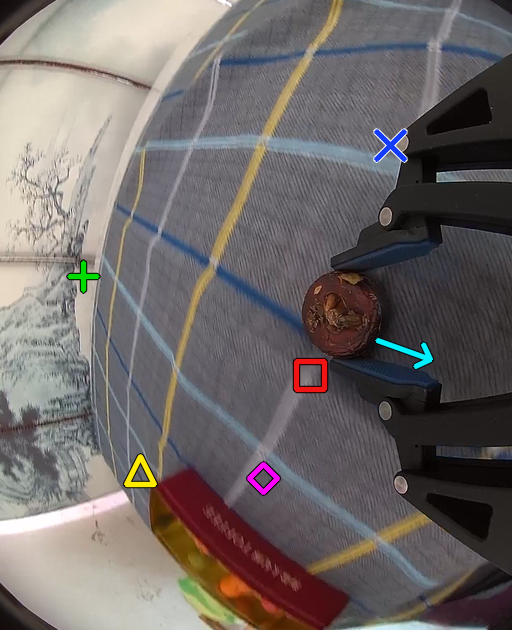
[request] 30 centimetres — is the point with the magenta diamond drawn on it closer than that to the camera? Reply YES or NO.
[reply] YES
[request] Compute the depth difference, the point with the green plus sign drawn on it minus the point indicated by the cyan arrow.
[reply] approximately 46.5 centimetres
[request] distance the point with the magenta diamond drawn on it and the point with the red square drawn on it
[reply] approximately 10.0 centimetres
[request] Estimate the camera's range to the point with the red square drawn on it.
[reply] approximately 14.2 centimetres
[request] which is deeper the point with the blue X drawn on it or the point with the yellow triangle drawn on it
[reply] the point with the yellow triangle drawn on it
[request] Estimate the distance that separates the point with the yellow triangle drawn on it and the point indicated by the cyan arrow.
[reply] approximately 47.0 centimetres
